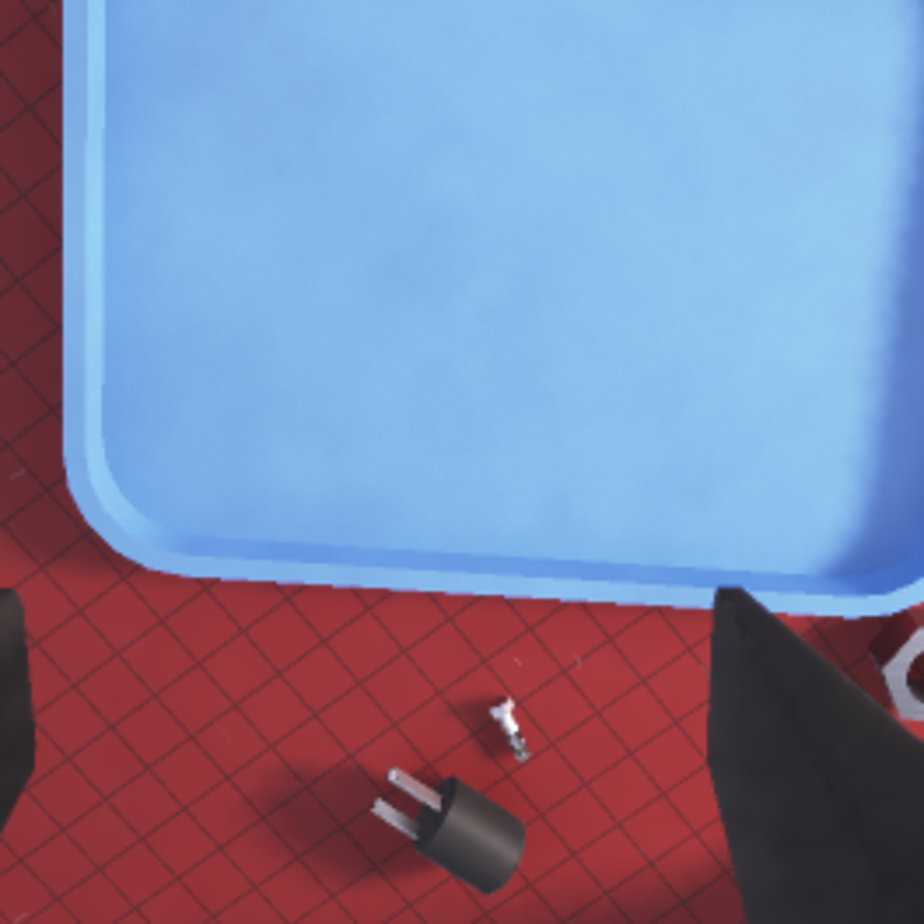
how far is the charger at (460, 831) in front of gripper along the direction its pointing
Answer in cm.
Approximately 25.8 cm.
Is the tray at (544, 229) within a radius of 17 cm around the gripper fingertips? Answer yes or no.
No.
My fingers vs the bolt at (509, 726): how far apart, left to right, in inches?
Right by 0.6 in.
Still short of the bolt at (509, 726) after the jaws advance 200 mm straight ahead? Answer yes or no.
Yes.
